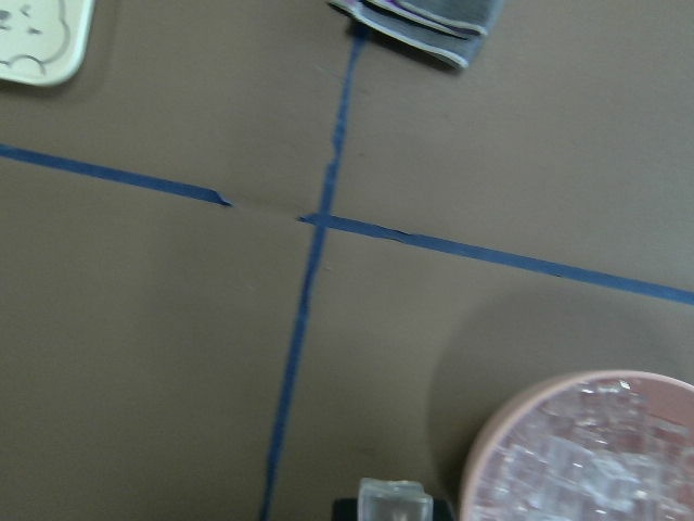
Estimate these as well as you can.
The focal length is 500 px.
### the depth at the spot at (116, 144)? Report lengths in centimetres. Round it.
40

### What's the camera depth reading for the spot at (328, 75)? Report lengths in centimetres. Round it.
40

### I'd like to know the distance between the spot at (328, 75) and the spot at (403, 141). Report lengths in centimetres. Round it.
8

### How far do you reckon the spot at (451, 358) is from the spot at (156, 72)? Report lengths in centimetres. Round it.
33

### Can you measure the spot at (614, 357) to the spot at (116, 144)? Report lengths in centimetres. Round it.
43

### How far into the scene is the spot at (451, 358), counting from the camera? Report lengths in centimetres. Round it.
40

